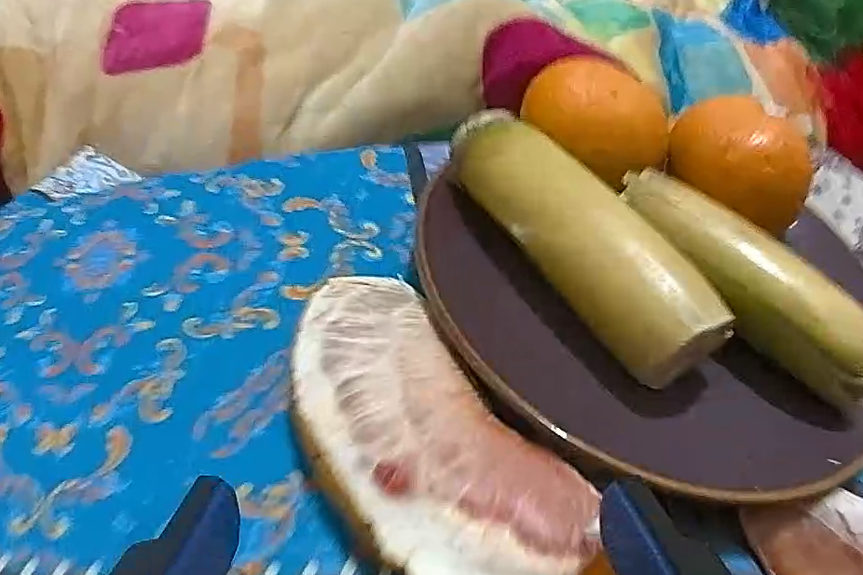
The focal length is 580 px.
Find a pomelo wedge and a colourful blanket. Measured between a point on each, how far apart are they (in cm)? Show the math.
Pomelo wedge: pixel (478, 513), depth ≈ 12.4 cm
Colourful blanket: pixel (188, 30), depth ≈ 38.5 cm
Difference in the image plane ≈ 34.6 cm
Depth difference = 38.5 - 12.4 = 26.1 cm
Distance = √(difference in the image plane² + depth difference²) = √(34.6² + 26.1²) = 43.3 cm
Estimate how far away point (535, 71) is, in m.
0.371
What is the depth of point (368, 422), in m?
0.140
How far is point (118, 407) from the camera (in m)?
0.159
